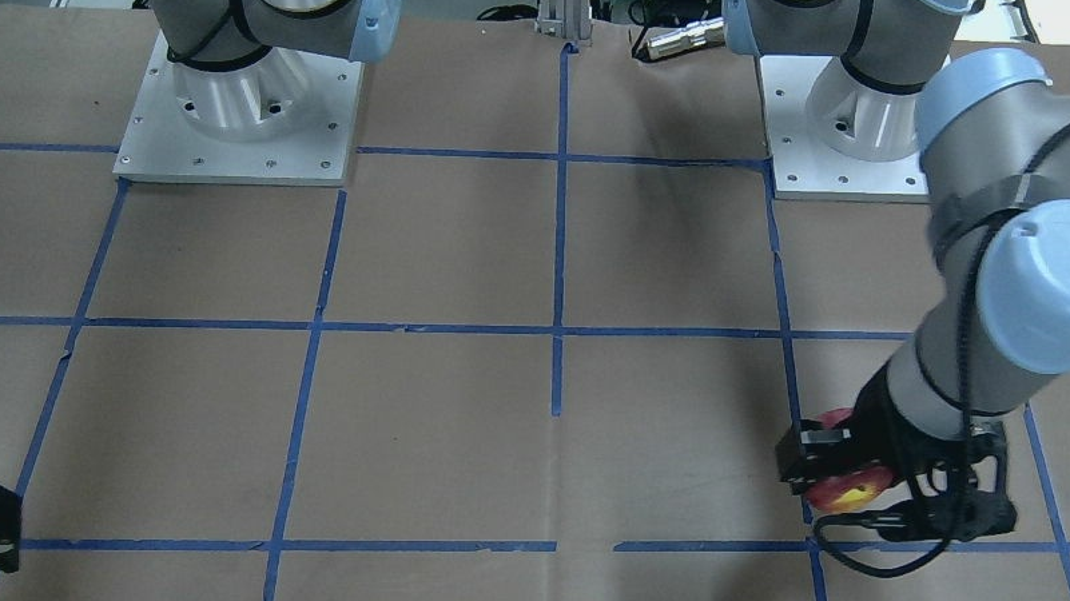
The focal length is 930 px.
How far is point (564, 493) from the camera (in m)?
0.88
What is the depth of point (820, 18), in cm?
95.6
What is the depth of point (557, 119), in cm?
111.3
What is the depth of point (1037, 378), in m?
0.97
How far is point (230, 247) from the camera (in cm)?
100.1
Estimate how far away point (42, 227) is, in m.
1.00
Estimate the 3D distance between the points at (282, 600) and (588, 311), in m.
0.41
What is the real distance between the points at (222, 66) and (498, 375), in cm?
45.0
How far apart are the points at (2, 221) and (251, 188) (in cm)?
26.1
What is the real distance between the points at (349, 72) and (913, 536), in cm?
83.8
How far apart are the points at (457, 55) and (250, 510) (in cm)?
63.1
